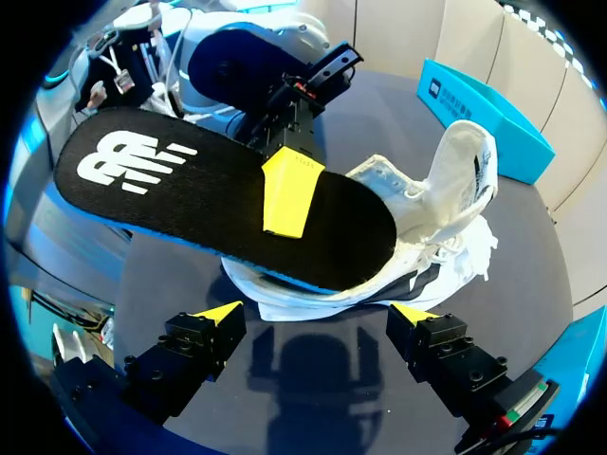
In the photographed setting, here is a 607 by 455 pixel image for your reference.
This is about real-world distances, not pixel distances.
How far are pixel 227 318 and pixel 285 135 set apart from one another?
3.66 inches

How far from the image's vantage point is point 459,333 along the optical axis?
68 millimetres

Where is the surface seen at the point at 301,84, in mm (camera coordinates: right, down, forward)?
(-10, -97, 104)

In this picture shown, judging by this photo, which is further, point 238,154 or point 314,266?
point 314,266

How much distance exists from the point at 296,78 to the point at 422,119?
43.1 cm

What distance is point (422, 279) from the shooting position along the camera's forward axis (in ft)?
0.57

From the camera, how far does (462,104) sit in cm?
28.1

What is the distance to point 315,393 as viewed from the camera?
151 millimetres

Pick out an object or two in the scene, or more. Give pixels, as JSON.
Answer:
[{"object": "shoe", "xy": [446, 199]}]

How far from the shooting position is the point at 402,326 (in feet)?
0.32

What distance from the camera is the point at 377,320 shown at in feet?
0.61

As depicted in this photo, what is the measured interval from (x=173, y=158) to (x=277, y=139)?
5.1cm

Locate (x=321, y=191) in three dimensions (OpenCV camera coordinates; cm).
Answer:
(0.2, -2.2, 10.7)

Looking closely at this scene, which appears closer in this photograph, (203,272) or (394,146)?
(203,272)

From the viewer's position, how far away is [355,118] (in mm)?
366

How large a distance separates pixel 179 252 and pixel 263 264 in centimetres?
21.5

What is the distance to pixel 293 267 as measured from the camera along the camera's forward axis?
0.10 meters

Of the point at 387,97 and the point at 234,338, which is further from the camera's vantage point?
the point at 387,97
